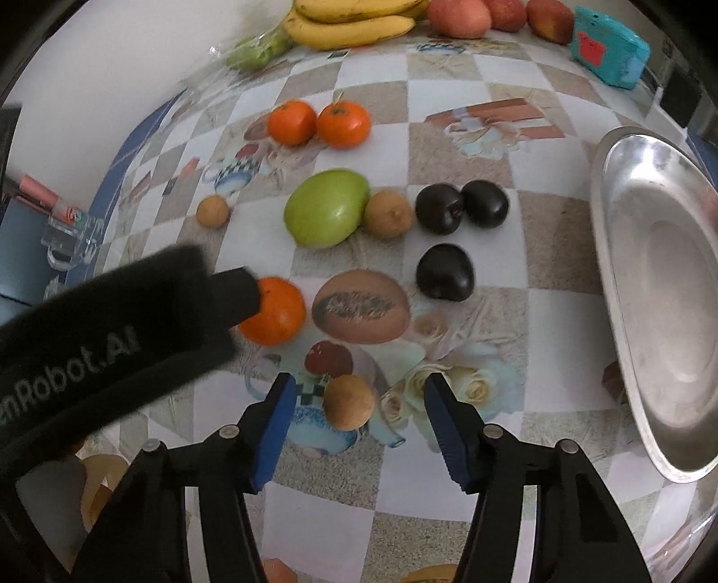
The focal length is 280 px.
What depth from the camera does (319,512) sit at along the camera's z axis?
12.3 centimetres

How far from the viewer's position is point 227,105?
0.243m

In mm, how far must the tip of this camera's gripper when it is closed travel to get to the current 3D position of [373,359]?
15

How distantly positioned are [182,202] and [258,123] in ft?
0.356

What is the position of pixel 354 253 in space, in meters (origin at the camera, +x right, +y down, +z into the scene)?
(-0.002, -0.031, 0.152)

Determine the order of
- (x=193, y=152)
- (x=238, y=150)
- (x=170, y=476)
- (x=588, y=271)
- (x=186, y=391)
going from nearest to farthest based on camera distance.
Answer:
(x=170, y=476) < (x=588, y=271) < (x=186, y=391) < (x=238, y=150) < (x=193, y=152)

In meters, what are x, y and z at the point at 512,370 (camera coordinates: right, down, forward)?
(0.074, 0.030, 0.115)

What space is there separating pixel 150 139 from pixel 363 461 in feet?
1.842

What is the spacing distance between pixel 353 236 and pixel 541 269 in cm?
10.7

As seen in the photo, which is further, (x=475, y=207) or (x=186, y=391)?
(x=186, y=391)

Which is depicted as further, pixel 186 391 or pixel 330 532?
pixel 186 391

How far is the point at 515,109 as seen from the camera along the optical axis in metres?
0.141

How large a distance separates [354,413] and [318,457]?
4.2 centimetres

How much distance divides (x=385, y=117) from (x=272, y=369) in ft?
0.630

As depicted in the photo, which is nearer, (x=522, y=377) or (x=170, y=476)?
(x=170, y=476)

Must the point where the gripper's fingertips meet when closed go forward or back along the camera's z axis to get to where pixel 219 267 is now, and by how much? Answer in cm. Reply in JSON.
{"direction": "forward", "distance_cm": 5.1}

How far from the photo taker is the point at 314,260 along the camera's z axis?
158mm

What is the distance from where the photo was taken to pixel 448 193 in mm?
122

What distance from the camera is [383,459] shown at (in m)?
0.122

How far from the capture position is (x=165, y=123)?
12.51 inches

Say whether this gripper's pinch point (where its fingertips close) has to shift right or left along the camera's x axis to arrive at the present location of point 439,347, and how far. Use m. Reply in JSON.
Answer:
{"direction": "right", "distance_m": 0.038}

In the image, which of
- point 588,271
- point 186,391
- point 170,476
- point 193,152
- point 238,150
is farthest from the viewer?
point 193,152

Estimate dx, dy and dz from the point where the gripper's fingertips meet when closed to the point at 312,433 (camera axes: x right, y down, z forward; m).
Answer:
(-0.025, 0.030, 0.005)

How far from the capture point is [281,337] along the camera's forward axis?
0.131 meters

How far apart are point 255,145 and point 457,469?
0.879 ft

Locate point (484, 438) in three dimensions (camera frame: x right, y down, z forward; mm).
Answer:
(39, 40, 71)

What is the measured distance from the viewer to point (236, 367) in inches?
6.14
